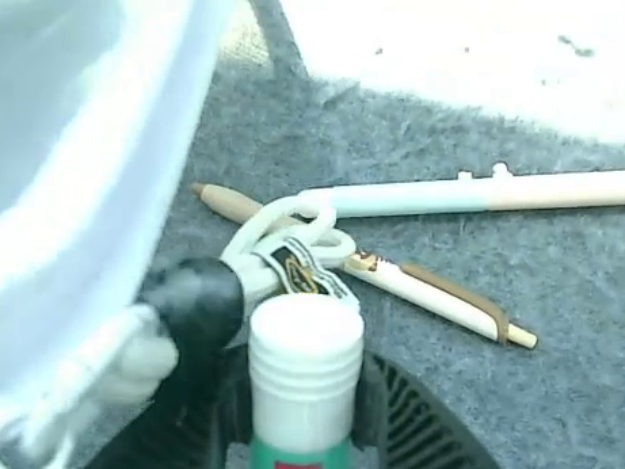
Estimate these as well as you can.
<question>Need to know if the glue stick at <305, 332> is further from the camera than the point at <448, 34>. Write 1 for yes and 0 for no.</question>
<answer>0</answer>
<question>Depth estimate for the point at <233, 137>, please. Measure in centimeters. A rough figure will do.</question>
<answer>Approx. 24 cm</answer>
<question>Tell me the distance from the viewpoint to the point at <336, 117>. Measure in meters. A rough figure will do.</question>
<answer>Approx. 0.23 m</answer>
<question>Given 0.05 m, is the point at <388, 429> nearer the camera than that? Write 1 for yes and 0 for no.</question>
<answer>0</answer>
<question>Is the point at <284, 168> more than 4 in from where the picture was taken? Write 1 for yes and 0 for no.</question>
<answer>1</answer>
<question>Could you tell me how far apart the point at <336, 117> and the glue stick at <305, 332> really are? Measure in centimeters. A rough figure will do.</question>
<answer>Approx. 14 cm</answer>
